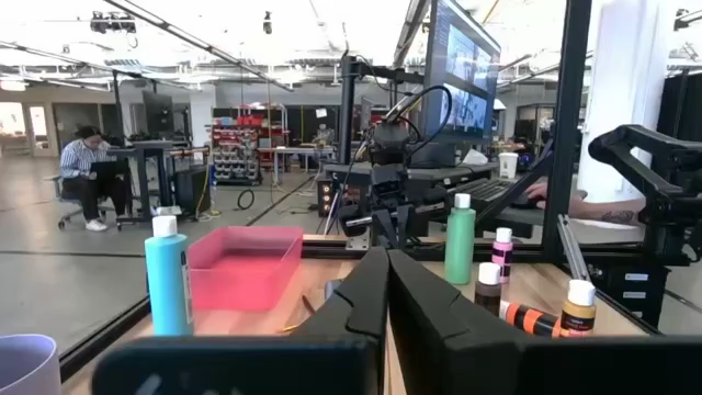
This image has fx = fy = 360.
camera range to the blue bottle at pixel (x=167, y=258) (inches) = 14.0
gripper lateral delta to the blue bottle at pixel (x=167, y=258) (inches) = 7.8 left
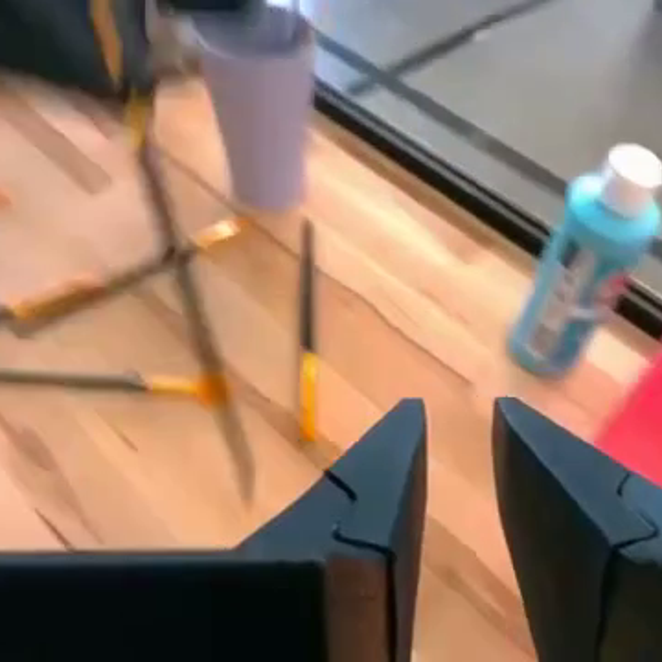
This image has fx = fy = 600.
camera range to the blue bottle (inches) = 12.0
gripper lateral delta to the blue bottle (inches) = 3.4 right
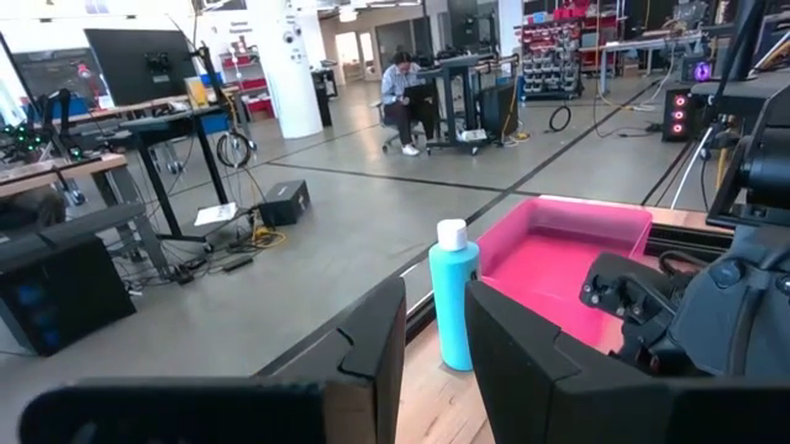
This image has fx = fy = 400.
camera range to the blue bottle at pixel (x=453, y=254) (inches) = 15.0
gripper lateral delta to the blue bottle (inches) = 1.6 right
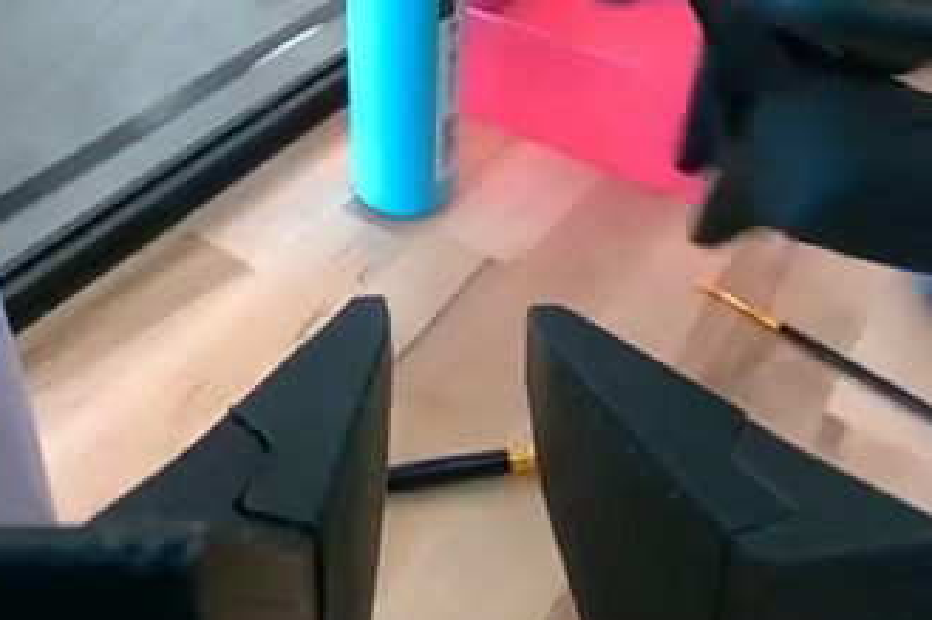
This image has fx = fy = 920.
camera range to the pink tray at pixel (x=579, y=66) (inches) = 16.7
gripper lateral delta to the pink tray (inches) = 3.2 right
